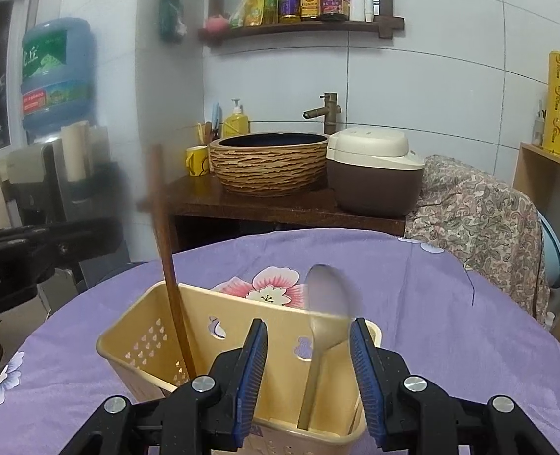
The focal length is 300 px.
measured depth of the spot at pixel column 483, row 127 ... 88.1 cm
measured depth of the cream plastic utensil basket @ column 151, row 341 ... 17.5 cm
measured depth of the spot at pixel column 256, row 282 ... 44.2 cm
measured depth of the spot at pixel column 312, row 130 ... 109.7 cm
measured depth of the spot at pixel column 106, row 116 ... 86.3 cm
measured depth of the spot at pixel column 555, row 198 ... 80.8 cm
